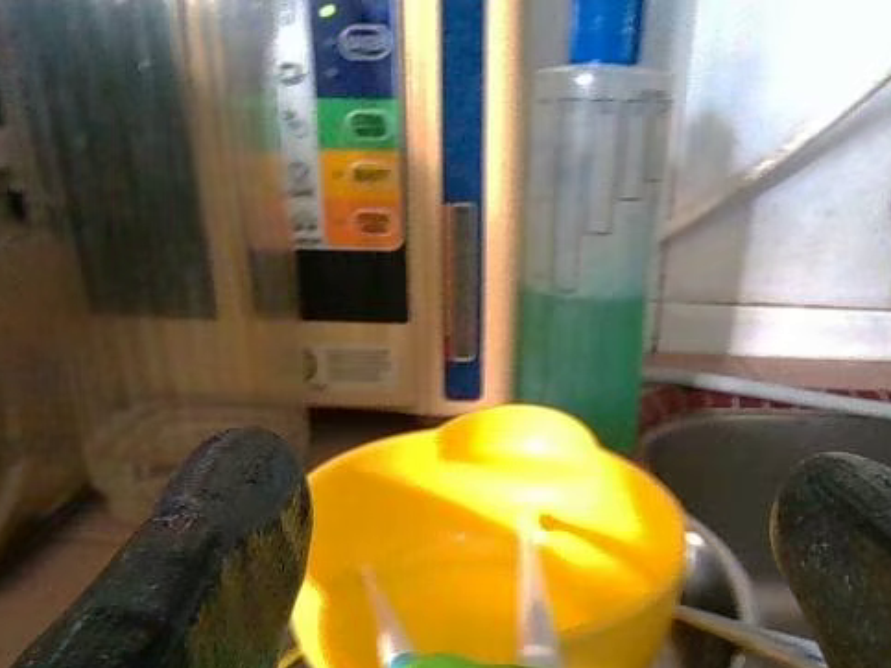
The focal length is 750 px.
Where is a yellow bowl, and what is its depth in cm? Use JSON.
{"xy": [423, 506], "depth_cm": 24.0}
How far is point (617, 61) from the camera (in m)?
0.299
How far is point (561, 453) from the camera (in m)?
0.242
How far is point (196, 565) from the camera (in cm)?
6.9
